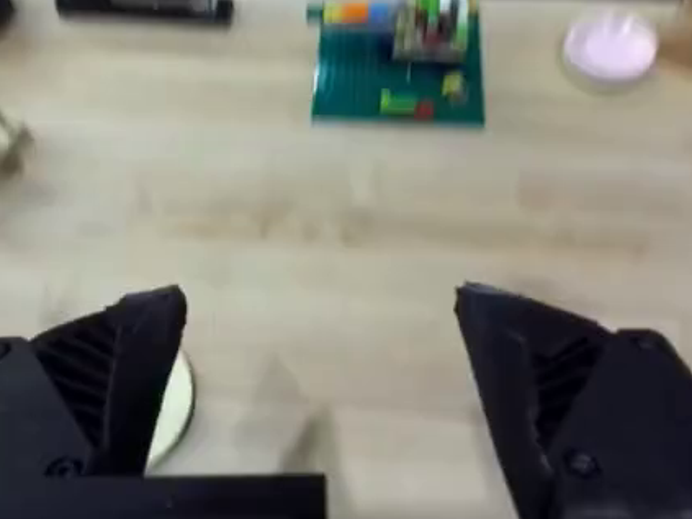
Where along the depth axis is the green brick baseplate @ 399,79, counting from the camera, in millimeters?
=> The depth is 577 mm.
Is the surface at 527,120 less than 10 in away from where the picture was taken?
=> No
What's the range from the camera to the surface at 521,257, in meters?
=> It's 0.499 m away.
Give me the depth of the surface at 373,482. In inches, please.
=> Estimated at 16.6 in.
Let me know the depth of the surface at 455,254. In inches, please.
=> It's roughly 19.6 in from the lens.
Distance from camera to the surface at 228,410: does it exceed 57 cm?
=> No
